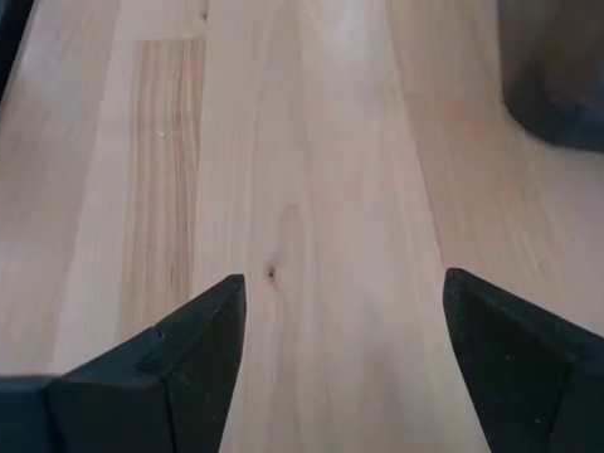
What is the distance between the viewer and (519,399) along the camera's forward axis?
76mm

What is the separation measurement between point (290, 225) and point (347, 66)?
0.089 metres

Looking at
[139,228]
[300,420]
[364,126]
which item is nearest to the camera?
[300,420]

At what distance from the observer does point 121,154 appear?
0.172 metres

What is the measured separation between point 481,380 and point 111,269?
0.412ft

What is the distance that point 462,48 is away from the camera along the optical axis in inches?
7.97

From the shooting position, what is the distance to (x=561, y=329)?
7.3cm

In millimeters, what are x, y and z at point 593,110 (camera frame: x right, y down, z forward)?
(113, -45, 157)

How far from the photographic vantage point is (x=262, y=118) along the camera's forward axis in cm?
18.1

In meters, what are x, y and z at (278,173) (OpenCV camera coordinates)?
(-0.010, -0.022, 0.169)

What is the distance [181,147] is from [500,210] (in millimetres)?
133

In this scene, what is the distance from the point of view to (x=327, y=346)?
0.138 metres

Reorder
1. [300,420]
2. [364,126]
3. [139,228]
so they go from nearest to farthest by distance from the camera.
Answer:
[300,420] → [139,228] → [364,126]

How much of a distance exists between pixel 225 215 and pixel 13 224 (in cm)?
8.2

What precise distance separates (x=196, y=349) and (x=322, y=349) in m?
0.076

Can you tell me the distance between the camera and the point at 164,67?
0.637 ft

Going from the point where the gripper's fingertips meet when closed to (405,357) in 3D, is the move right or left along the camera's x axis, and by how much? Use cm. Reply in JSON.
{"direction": "right", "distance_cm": 2.4}

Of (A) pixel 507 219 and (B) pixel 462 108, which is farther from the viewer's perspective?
(B) pixel 462 108

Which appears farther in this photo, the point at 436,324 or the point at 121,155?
the point at 121,155

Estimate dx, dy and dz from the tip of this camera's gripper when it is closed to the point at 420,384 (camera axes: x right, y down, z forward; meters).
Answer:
(0.028, 0.033, 0.024)

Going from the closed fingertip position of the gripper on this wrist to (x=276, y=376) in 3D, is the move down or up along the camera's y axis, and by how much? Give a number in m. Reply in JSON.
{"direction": "down", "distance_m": 0.030}

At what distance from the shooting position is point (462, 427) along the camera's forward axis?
12.8 centimetres

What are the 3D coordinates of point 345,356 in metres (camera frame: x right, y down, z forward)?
(0.015, 0.043, 0.137)

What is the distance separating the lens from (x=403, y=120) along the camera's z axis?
182 millimetres

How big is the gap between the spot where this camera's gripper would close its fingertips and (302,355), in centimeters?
3.8

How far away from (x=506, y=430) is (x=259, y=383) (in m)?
0.076
